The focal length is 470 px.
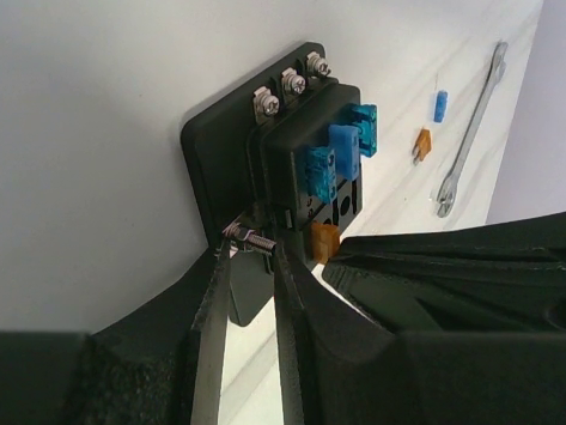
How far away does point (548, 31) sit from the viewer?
57.9cm

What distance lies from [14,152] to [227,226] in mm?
65

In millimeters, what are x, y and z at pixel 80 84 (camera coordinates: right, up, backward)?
(-41, 26, -91)

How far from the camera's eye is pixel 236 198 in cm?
13.6

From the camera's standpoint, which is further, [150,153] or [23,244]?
[150,153]

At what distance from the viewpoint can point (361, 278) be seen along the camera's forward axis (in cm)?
14.7

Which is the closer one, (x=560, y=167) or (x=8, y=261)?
(x=8, y=261)

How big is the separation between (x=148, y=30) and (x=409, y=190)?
0.239 m

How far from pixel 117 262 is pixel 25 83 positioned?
1.90 inches

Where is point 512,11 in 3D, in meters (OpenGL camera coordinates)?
(0.212, 0.186, -0.437)

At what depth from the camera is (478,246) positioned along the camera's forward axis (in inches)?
4.93

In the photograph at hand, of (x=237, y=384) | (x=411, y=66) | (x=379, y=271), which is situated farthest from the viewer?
(x=411, y=66)

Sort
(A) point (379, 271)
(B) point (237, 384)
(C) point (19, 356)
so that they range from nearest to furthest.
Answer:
(C) point (19, 356) → (A) point (379, 271) → (B) point (237, 384)

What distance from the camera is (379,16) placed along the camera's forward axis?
0.664ft

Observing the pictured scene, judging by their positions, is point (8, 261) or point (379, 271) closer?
point (8, 261)

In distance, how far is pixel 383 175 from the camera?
260 millimetres

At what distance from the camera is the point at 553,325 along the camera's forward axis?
0.098 metres

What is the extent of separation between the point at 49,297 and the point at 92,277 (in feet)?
0.036

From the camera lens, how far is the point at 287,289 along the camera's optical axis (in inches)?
4.28

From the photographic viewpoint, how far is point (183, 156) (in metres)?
0.122

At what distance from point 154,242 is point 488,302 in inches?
3.24

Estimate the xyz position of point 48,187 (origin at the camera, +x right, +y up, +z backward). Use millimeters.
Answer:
(-48, 5, -92)

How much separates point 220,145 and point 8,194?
5.4 cm
